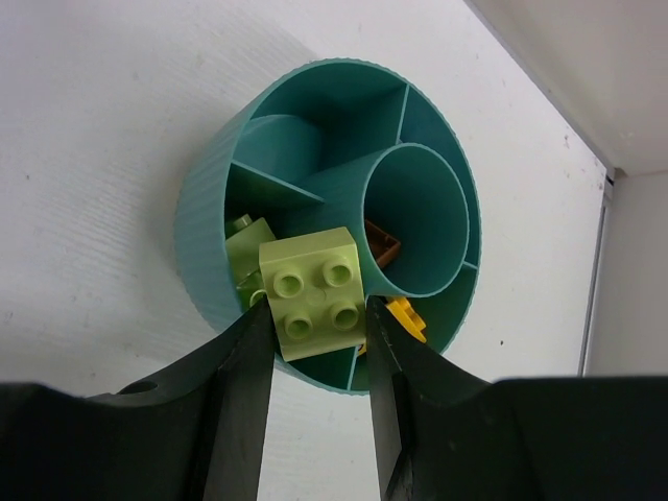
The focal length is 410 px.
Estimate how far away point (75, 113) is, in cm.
20.0
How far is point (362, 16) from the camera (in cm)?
30.8
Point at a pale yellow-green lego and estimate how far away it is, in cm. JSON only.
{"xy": [311, 277], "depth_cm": 13.3}
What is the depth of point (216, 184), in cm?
15.0
